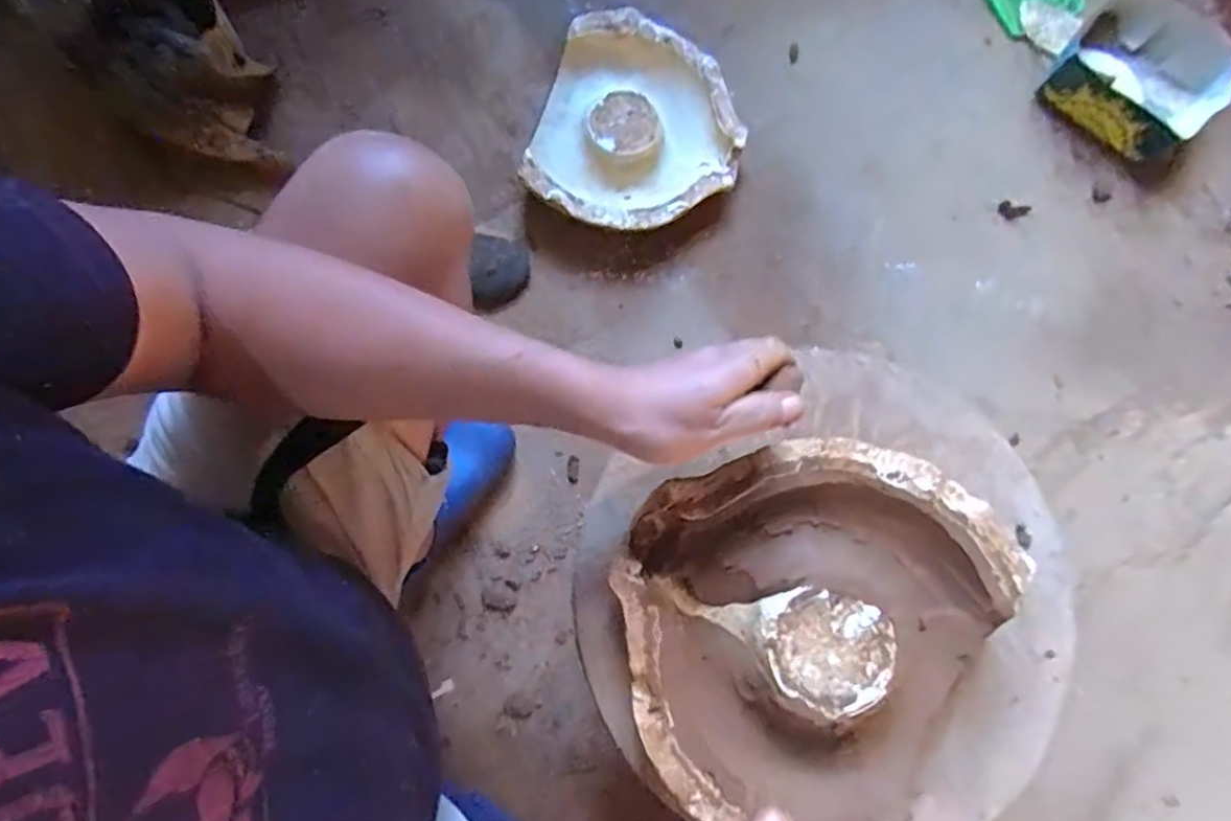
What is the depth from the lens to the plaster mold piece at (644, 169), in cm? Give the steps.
Edges: (670, 28), (598, 228)
Physical size across the line of sight ≈ 28.2 cm
Size in the image = √((670 - 598)² + (228 - 28)²) = 213 px
Focal length ≈ 670 px
Distance from the camera = focal length · physical size / size in the image = 670 · 28.2 / 213 = 88.7 cm
